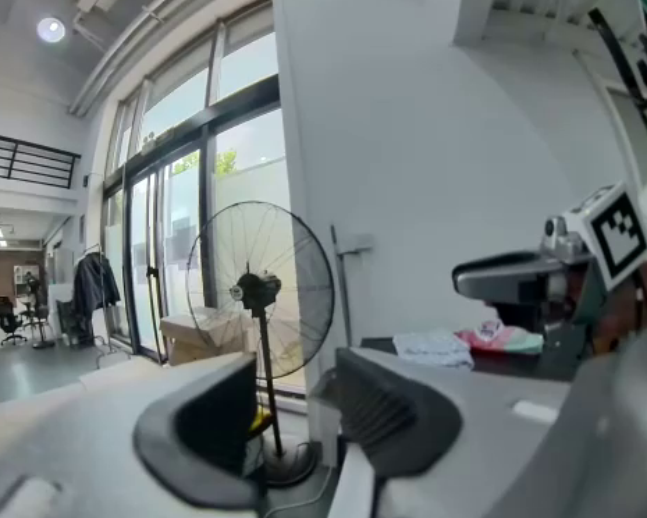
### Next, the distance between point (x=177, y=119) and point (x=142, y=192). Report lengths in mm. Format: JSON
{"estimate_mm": 1014}

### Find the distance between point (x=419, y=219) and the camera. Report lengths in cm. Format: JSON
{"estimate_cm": 96.2}

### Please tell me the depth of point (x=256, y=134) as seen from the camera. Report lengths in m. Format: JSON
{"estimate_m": 1.545}

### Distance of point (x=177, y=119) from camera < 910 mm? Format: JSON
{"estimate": false}

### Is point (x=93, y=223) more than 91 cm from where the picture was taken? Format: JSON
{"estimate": true}

